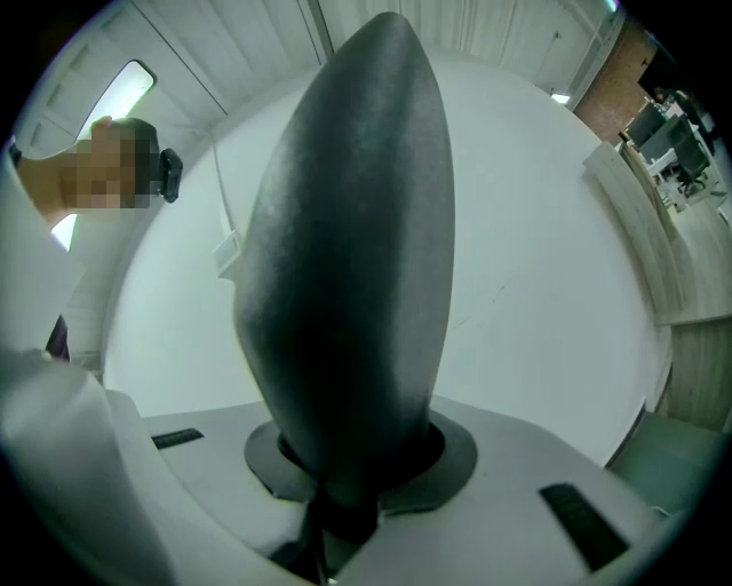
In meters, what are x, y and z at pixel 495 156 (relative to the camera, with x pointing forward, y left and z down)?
(0.321, -0.344, -0.368)

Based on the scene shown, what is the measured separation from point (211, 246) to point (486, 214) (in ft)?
2.34

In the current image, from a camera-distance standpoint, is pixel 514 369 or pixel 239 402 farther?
pixel 239 402

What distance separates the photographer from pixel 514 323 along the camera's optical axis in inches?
10.56

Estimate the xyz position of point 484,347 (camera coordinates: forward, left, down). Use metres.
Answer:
(0.271, -0.213, 0.096)

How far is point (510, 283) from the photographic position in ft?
0.92

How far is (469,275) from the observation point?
0.29m

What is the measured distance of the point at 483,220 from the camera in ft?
0.99

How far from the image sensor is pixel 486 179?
31.5cm

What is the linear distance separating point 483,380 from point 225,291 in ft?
1.96

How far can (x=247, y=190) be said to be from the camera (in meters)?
0.40

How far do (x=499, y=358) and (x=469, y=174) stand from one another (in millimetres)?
406

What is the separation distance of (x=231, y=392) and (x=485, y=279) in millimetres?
605

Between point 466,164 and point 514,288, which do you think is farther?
point 466,164

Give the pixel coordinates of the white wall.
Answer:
(549, 286)

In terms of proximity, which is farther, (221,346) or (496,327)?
(221,346)

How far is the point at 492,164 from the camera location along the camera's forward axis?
1.045 feet

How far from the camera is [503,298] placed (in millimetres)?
278
